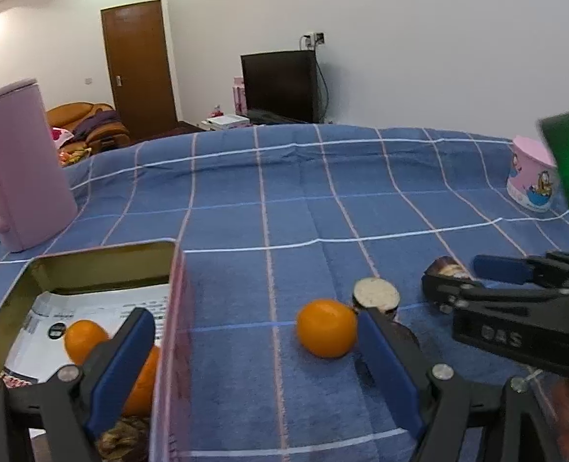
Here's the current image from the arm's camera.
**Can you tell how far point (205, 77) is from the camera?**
Its depth is about 292.5 centimeters.

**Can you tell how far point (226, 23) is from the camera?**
Its depth is about 217.1 centimeters.

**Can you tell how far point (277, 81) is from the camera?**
Its depth is about 169.5 centimeters.

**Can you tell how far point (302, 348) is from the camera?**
Its depth is about 18.3 centimeters.

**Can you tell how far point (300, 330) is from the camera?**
Its depth is about 17.4 centimeters.

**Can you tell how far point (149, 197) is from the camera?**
Its depth is about 36.8 centimeters.

